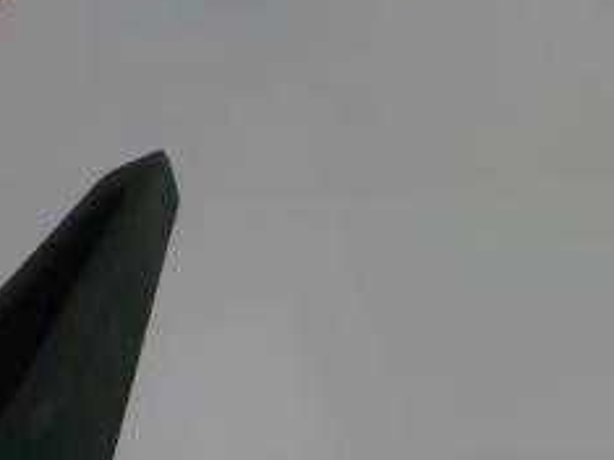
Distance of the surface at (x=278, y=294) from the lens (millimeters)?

Somewhere near 302 mm.

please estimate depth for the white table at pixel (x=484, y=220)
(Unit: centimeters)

The camera is 31.6 cm from the white table at pixel (x=484, y=220).

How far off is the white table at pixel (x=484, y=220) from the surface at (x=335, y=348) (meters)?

That's roughly 0.079 m.

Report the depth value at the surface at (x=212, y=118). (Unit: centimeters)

37.9 cm, roughly.

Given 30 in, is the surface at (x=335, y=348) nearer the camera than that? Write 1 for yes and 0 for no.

1

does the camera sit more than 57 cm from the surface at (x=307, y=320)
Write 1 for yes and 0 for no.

0

